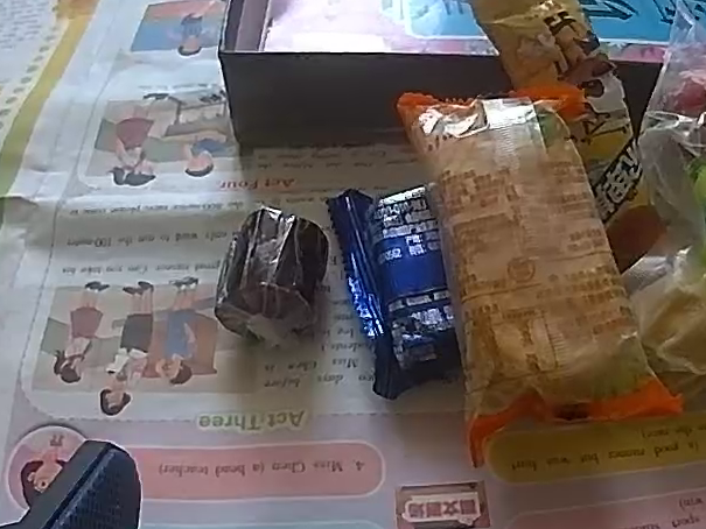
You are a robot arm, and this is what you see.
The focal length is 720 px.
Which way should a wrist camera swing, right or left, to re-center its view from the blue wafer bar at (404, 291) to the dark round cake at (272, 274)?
Left
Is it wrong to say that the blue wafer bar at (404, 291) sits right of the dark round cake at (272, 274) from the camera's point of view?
No
